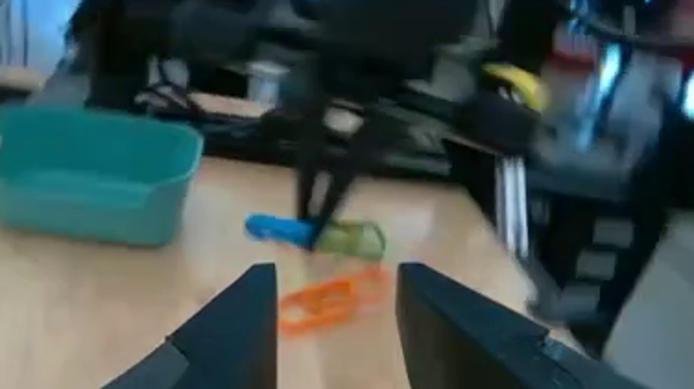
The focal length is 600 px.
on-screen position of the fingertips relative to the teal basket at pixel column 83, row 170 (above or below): below
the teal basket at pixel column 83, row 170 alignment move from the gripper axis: 6.7 in left, 3.6 in down
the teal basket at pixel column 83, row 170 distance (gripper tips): 16.2 in
